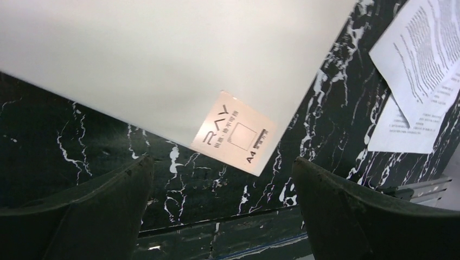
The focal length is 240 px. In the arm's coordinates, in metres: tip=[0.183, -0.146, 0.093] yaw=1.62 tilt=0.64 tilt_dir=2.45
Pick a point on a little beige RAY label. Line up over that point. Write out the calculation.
Little beige RAY label: pixel (232, 139)
Going straight down, the gripper lands at: (190, 126)
Gap right in the image ≈ 0.041 m
Gap up in the image ≈ -0.021 m
Image right, in the arm's axes = (cos(yaw), sin(yaw)) = (cos(1.62), sin(1.62)) = (-0.049, 0.999)
Image up, in the arm's axes = (-sin(yaw), cos(yaw)) = (-0.999, -0.049)
Move = gap right · image right + gap up · image up = 0.041 · (-0.049, 0.999) + (-0.021) · (-0.999, -0.049) = (0.019, 0.042) m
Target = tip + move = (0.183, -0.146) + (0.019, 0.042) = (0.202, -0.104) m
Distance to move = √(0.019² + 0.042²) = 0.046 m
Already lined up (within 0.02 m)? 0.046 ≥ 0.02, so no
